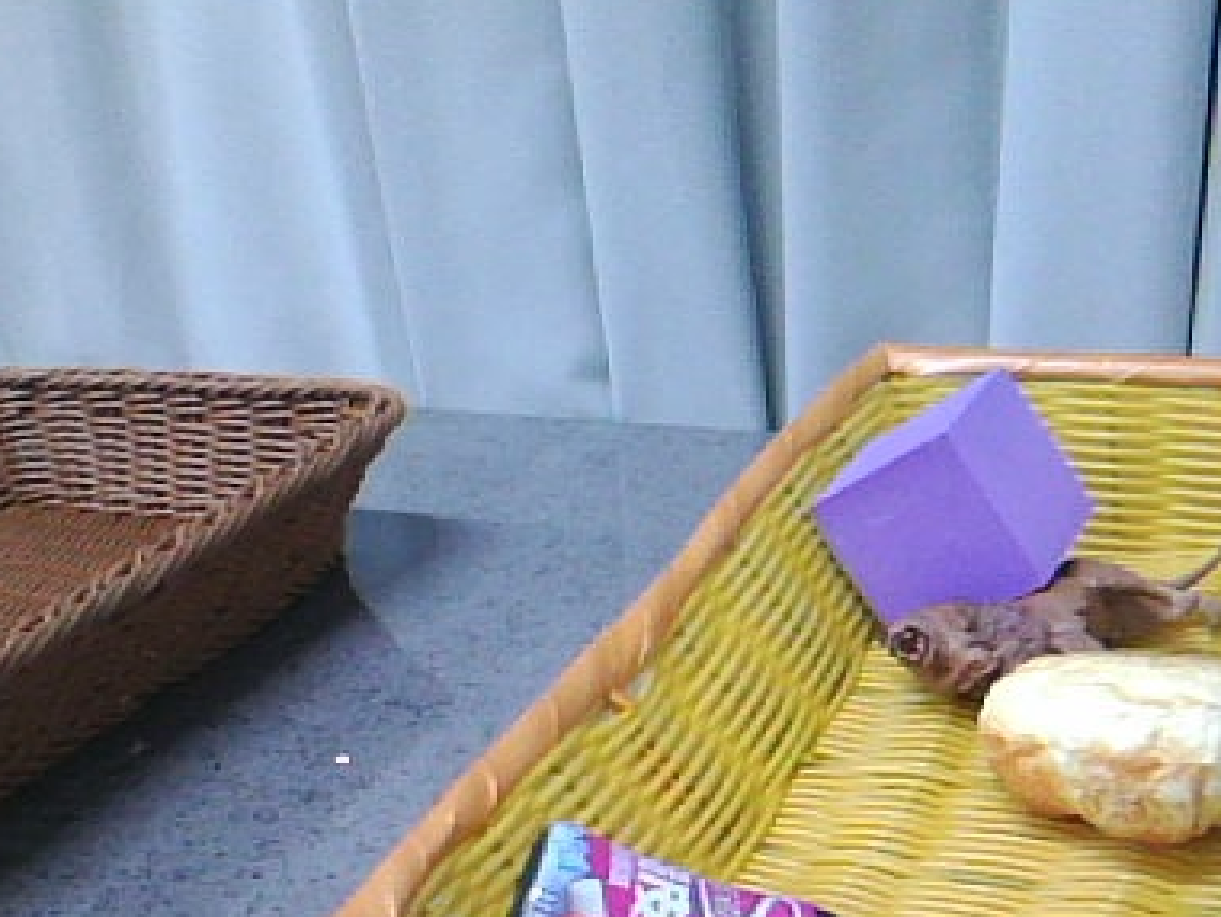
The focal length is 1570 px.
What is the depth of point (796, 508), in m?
0.526
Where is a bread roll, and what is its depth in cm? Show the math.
Position in the image: (1148, 742)
Edge pixels: (1166, 652), (1166, 841)
Span in the image = 841 - 652 = 189 px
True span ≈ 5.0 cm
Distance = focal length * true span / span in the image = 1570 * 5.0 / 189 = 41.5 cm
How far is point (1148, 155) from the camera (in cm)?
65.3
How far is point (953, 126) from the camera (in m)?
0.690
